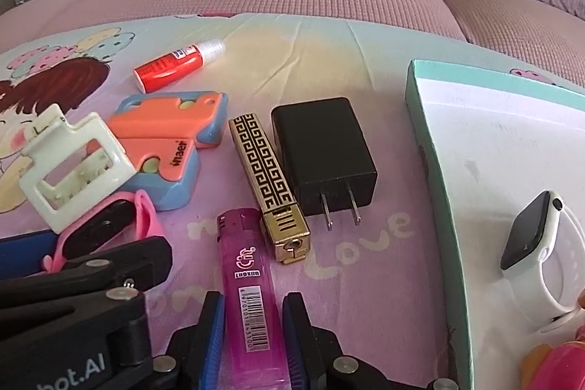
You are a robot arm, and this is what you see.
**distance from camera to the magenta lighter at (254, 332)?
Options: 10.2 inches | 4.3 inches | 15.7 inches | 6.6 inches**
4.3 inches

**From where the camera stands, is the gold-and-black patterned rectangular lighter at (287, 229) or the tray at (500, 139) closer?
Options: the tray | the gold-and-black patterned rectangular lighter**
the gold-and-black patterned rectangular lighter

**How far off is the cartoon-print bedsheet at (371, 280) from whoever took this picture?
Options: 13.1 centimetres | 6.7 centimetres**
13.1 centimetres

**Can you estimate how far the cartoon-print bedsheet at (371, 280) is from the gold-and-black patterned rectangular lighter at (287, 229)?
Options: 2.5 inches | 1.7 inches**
1.7 inches

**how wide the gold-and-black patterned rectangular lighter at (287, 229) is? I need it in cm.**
1.5 centimetres.

